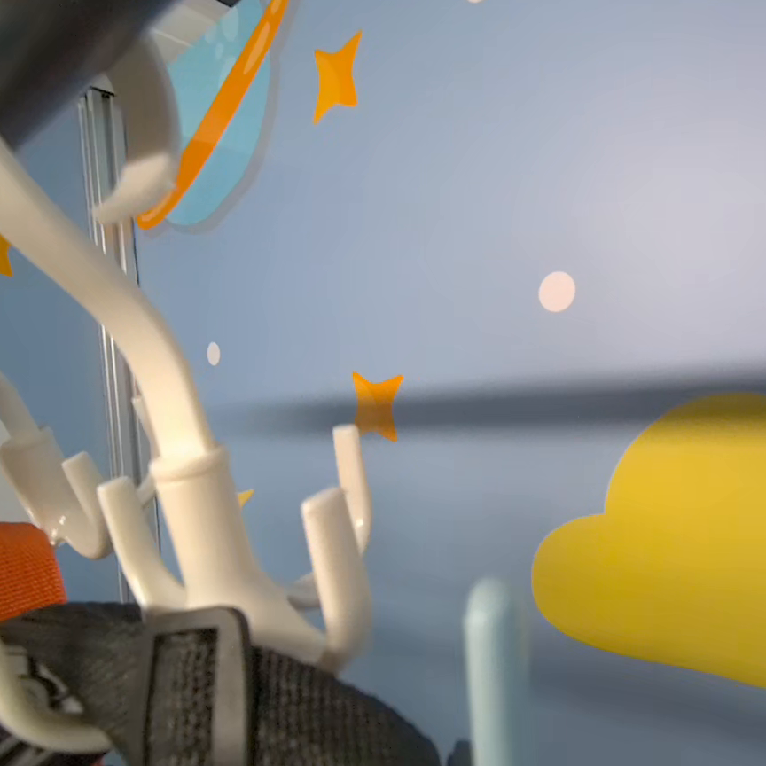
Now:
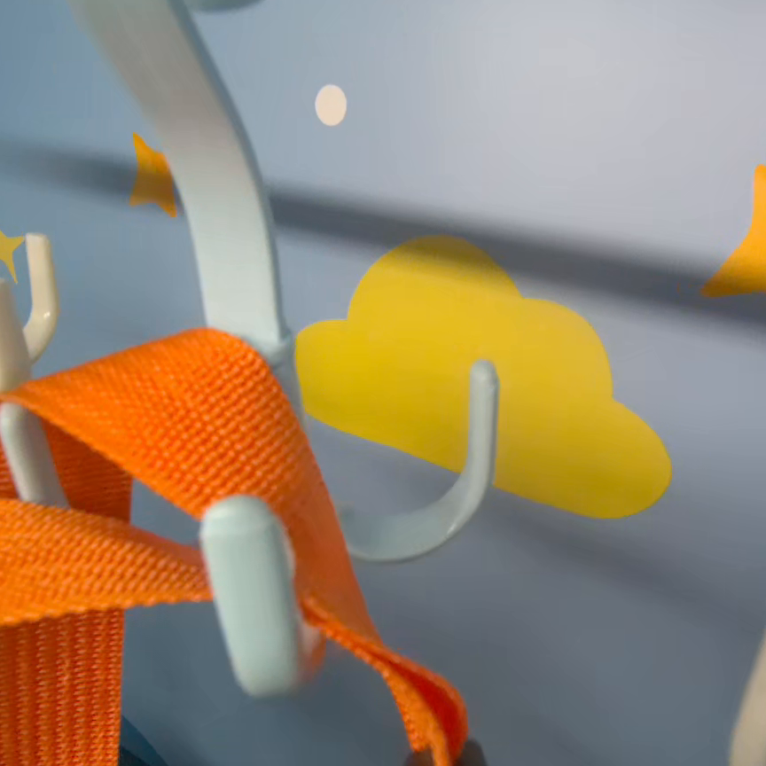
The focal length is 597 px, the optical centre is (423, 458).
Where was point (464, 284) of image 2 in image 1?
[760, 442]
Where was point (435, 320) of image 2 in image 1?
[726, 492]
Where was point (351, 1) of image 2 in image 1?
[571, 194]
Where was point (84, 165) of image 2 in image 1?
[310, 409]
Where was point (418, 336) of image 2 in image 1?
[705, 515]
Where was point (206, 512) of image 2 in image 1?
moved
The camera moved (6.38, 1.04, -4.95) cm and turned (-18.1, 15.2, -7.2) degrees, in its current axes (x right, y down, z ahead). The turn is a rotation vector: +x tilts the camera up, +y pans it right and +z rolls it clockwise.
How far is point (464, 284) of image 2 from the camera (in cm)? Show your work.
Same point in image 1: (760, 442)
Lens distortion: small, but non-square pixels can throw off triangulation
Depth: about 35.4 cm
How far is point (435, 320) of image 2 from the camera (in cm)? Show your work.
Same point in image 1: (726, 492)
Lens distortion: small, but non-square pixels can throw off triangulation
Depth: about 36.8 cm
